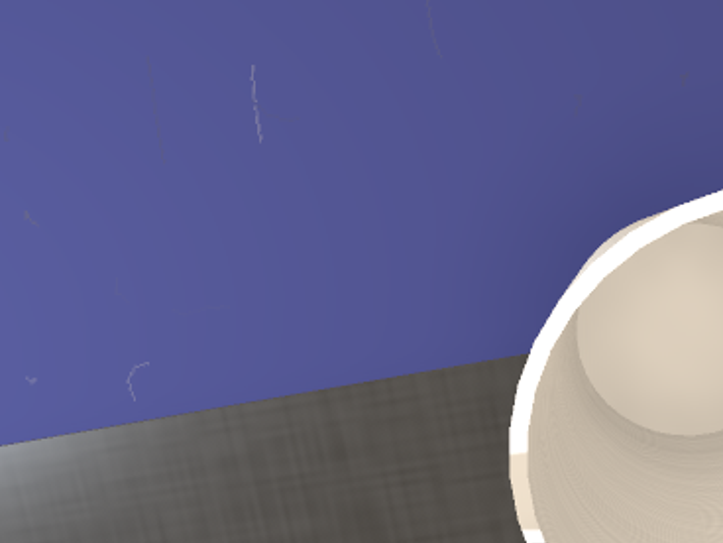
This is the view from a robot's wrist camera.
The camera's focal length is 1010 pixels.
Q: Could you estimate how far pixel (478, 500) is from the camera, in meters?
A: Roughly 0.292 meters
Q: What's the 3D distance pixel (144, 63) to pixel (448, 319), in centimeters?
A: Roughly 11.4 centimeters
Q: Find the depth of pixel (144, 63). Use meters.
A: Roughly 0.291 meters
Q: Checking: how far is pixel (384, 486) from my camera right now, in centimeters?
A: Roughly 29.6 centimeters
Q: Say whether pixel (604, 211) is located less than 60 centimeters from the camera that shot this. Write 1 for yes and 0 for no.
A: 1
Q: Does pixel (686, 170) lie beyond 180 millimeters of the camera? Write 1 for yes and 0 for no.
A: 1
